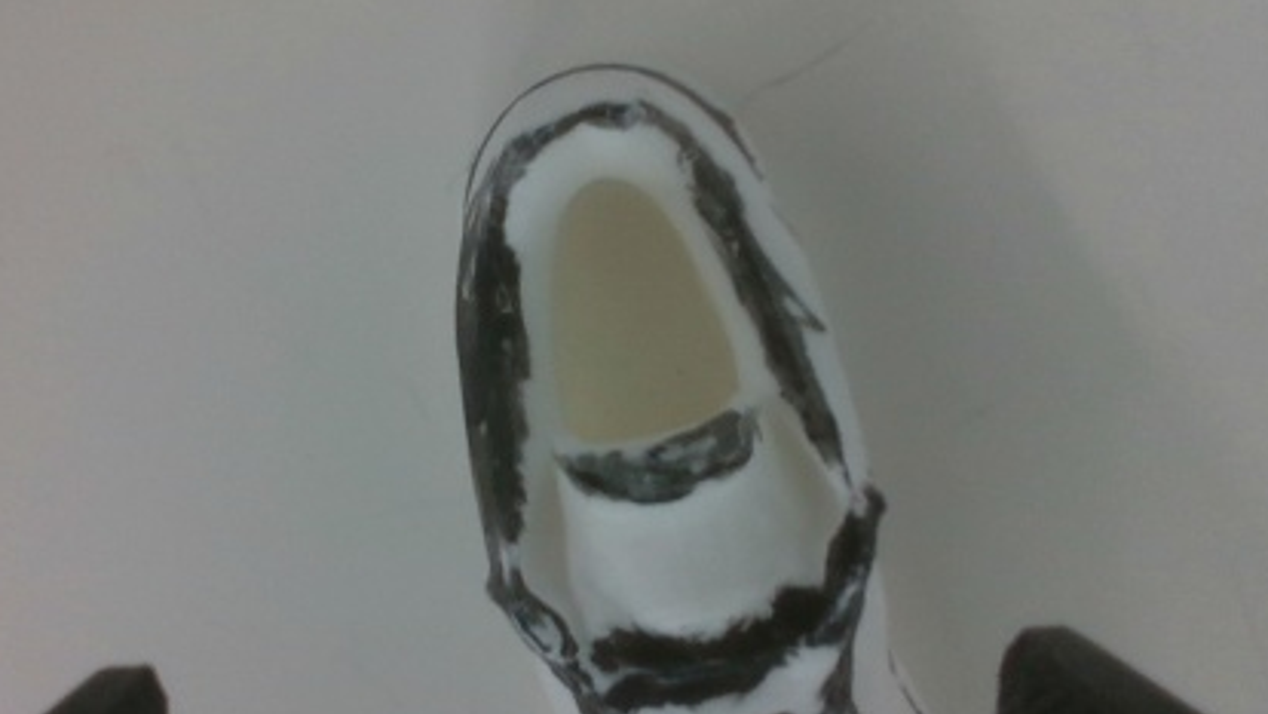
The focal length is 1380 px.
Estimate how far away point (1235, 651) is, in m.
0.21
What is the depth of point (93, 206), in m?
0.22
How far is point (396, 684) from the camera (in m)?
0.22
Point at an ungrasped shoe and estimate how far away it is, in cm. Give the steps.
Position in the image: (684, 482)
Edges: (489, 573), (870, 481)
Apparent size = √((870 − 489)² + (573 − 481)²) = 392 px
True size ≈ 4.5 cm
Distance = focal length × true size ÷ apparent size = 1380 × 4.5 ÷ 392 = 15.8 cm
